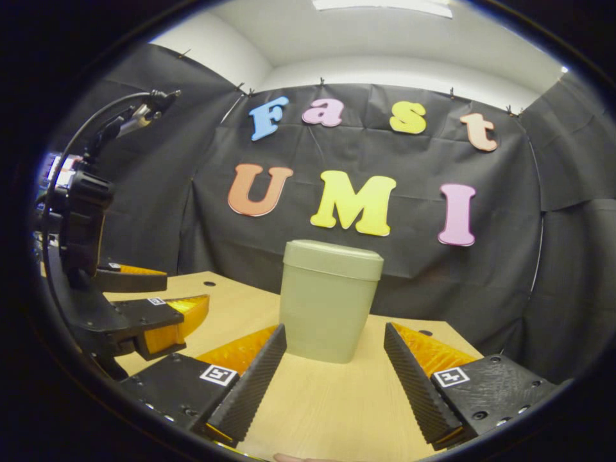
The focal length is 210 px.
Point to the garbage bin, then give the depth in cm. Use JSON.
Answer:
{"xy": [328, 301], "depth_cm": 37.6}

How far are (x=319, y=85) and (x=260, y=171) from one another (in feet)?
2.654

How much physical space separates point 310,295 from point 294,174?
744 millimetres

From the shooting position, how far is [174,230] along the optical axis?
955 millimetres

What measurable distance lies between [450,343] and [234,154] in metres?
1.400

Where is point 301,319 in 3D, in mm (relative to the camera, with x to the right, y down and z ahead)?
(-18, 206, 389)

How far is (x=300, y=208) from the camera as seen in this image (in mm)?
929

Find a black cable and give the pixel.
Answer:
(76, 135)

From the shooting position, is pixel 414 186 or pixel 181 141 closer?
pixel 414 186

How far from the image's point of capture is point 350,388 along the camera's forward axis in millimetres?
285

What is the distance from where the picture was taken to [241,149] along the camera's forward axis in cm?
105.1

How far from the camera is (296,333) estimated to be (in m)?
0.393

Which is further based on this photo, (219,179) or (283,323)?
(219,179)

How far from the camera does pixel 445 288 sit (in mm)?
674

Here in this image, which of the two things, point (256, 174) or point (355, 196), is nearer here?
point (355, 196)

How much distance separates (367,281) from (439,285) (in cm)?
55.2

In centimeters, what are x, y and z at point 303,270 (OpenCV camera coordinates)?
(-0.9, 8.5, 38.5)

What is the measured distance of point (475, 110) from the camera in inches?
25.10

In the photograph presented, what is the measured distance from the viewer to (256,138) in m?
1.053

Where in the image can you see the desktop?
(324, 411)
